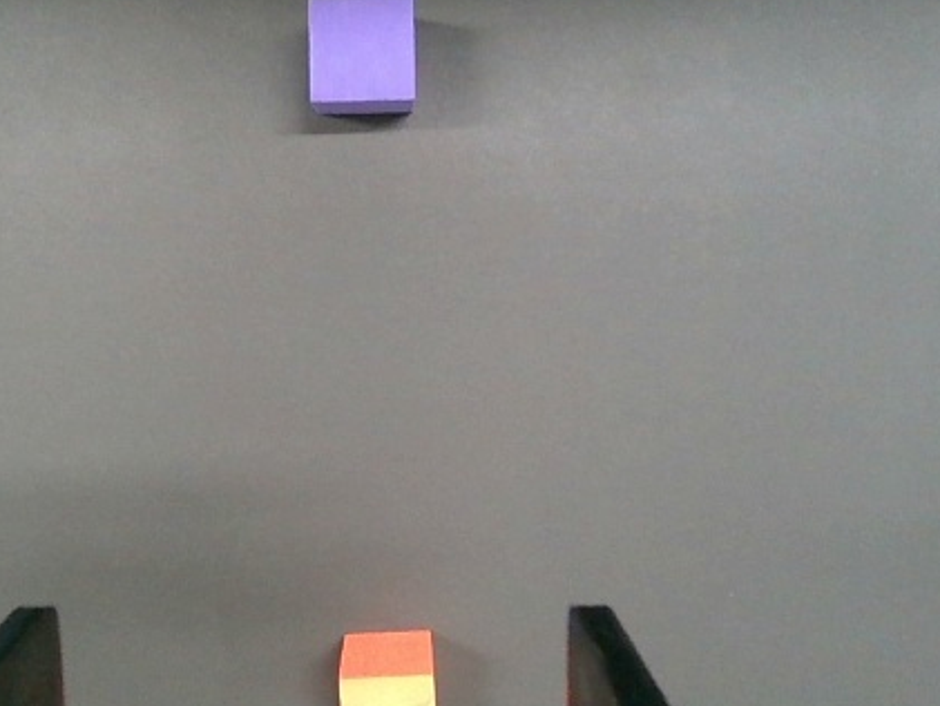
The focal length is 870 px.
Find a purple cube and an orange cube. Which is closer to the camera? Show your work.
Purple cube: at (360, 36), depth ≈ 50.2 cm
Orange cube: at (385, 669), depth ≈ 55.8 cm
Depths: 50.2 < 55.8
Answer: purple cube
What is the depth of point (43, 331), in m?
0.589
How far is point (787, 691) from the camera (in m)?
0.595
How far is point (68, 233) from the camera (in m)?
0.580
